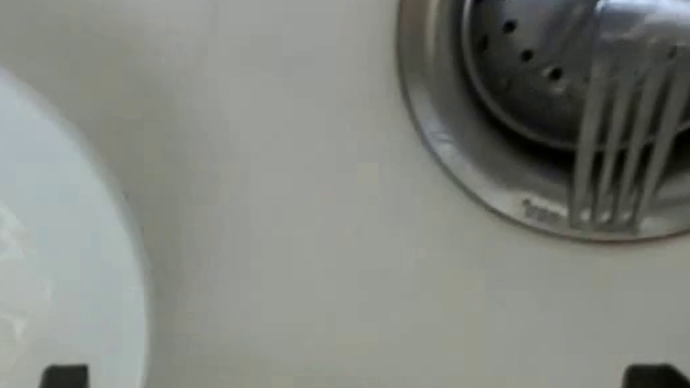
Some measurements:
dist the fork at [658, 0] to the surface at [276, 358] = 13 centimetres.
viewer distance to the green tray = No green tray in view.
depth reading for the surface at [384, 342] = 28 centimetres.
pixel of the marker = Not in this picture.
